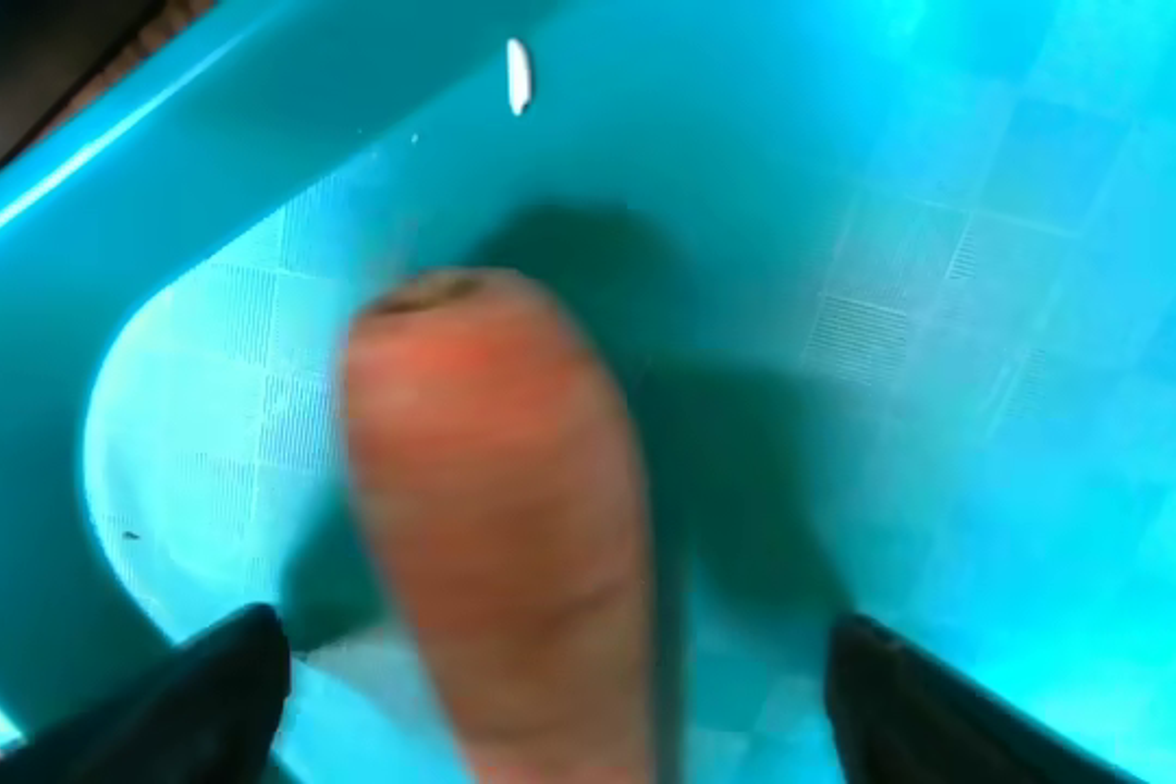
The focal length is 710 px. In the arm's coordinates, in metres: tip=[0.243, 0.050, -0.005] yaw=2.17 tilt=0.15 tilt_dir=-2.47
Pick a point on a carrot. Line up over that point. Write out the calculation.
Carrot: pixel (504, 523)
Going straight down, the gripper lands at: (552, 628)
Gap right in the picture ≈ -0.004 m
Gap up in the picture ≈ 0.026 m
Picture right, in the arm's axes = (cos(yaw), sin(yaw)) = (cos(2.17), sin(2.17)) = (-0.564, 0.826)
Picture up, in the arm's axes = (-sin(yaw), cos(yaw)) = (-0.826, -0.564)
Move = gap right × picture right + gap up × picture up = -0.004 × (-0.564, 0.826) + 0.026 × (-0.826, -0.564) = (-0.019, -0.018) m
Goal = tip + move = (0.243, 0.050) + (-0.019, -0.018) = (0.224, 0.032) m
Distance to move = √((-0.019)² + (-0.018)²) = 0.026 m
Lined up before the move (within 0.02 m)? 0.026 ≥ 0.02, so no
